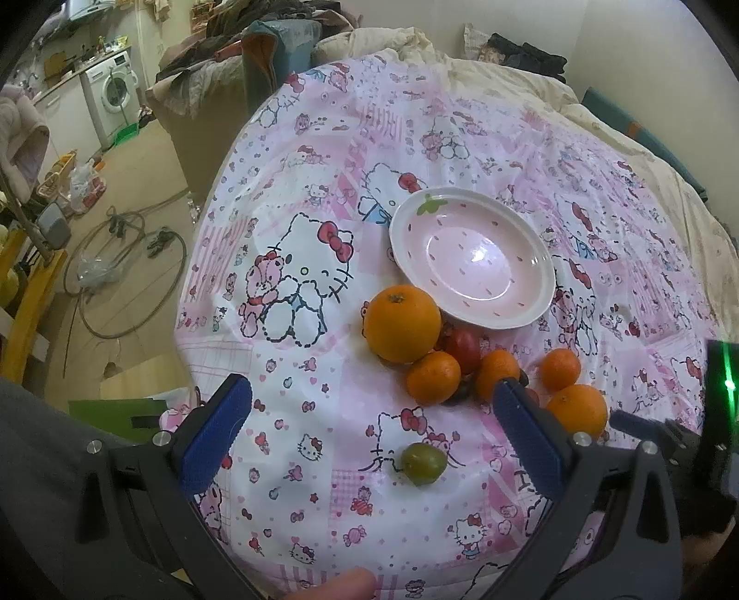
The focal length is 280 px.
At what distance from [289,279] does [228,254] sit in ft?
0.306

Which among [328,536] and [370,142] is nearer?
[328,536]

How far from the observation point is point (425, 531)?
14.5 cm

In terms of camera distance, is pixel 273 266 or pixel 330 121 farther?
pixel 330 121

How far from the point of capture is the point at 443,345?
247mm

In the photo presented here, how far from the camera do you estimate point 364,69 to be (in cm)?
48.9

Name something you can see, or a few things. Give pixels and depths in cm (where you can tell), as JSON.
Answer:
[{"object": "green fruit", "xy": [423, 463], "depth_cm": 16.5}, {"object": "pink strawberry-print plate", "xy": [471, 217], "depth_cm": 34.1}, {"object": "washing machine", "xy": [113, 99]}, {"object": "pink patterned cloth", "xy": [300, 462], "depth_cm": 16.6}, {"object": "biggest orange", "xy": [401, 323], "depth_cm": 20.5}]

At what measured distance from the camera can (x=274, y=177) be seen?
0.332m

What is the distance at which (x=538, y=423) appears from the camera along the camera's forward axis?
0.071m

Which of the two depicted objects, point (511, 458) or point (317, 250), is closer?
point (511, 458)

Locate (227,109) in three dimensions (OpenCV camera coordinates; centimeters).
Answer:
(-36.5, -47.4, 53.7)

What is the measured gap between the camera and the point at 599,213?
15.71 inches

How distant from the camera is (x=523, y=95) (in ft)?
2.815

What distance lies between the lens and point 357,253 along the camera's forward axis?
276 mm

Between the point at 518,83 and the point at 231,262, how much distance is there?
1.386 m

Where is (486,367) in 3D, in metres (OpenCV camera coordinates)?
(0.094, 0.058, 0.214)

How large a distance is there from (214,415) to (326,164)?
1.084 ft

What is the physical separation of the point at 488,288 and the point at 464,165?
211 millimetres
